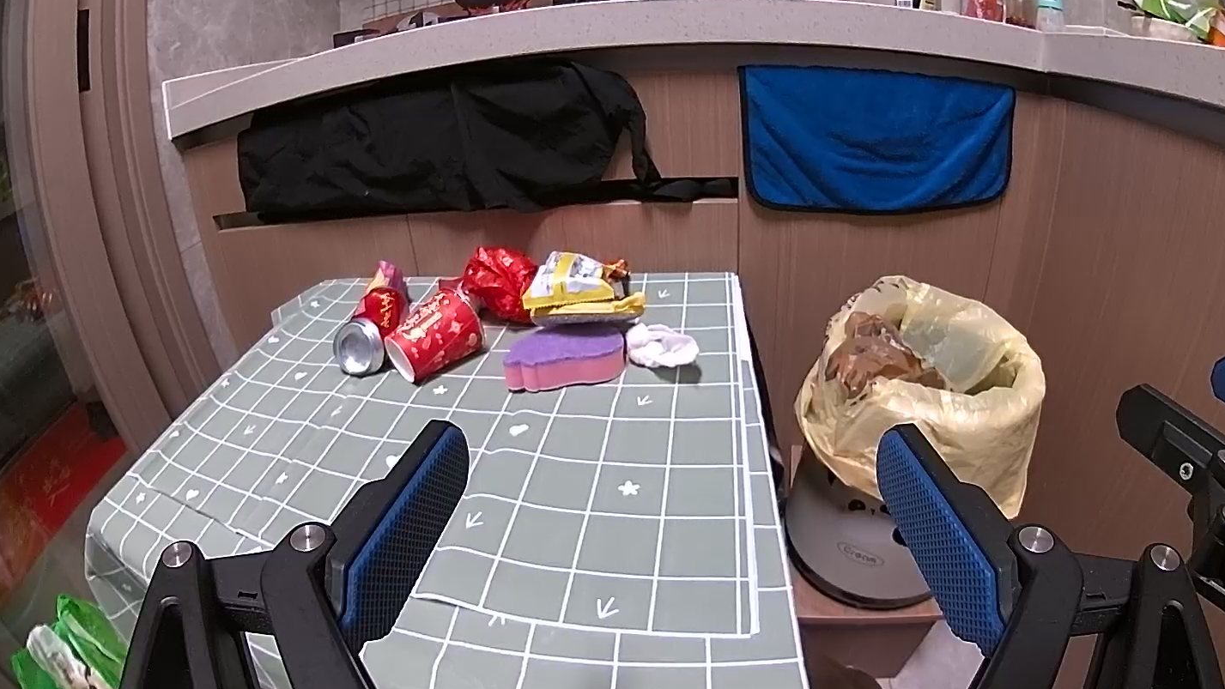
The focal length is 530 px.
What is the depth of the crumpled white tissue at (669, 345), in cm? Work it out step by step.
True span ≈ 6.5 cm
Opposite edges: (627, 345), (697, 345)
Apparent span = 697 - 627 = 70 px
Distance from the camera = focal length × true span / apparent span = 530 × 6.5 / 70 = 49.2 cm
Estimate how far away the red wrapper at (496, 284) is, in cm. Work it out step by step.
True span ≈ 7.6 cm
Opposite edges: (492, 316), (502, 247)
Apparent span = √((502 - 492)² + (316 - 247)²) = 70 px
Distance from the camera = focal length × true span / apparent span = 530 × 7.6 / 70 = 57.5 cm
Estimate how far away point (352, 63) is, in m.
0.55
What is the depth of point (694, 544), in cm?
29.7
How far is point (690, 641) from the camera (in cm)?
23.4
